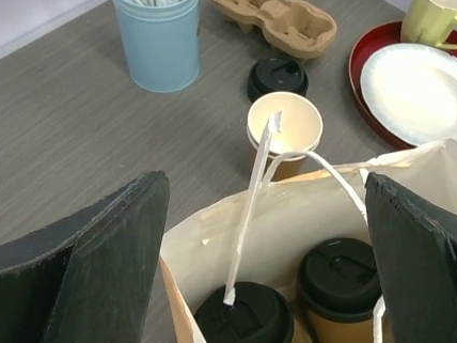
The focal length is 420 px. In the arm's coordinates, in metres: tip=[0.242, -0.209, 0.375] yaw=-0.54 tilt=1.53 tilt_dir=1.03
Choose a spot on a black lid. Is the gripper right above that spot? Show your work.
Black lid: at (336, 274)
Spot straight below the gripper: (236, 328)
Gap right in the image: about 0.086 m
Gap up in the image: about 0.047 m
Image right, in the arm's axes = (cos(yaw), sin(yaw)) = (cos(-0.54), sin(-0.54)) = (0.858, -0.514)
Image up, in the arm's axes = (-sin(yaw), cos(yaw)) = (0.514, 0.858)
Move = gap right * image right + gap up * image up = 0.086 * (0.858, -0.514) + 0.047 * (0.514, 0.858) = (0.098, -0.004) m
Goal = tip + move = (0.242, -0.209) + (0.098, -0.004) = (0.340, -0.213) m
Length of the move = sqrt(0.098^2 + (-0.004)^2) = 0.098 m
Lined up (within 0.02 m)? 0.098 >= 0.02, so no
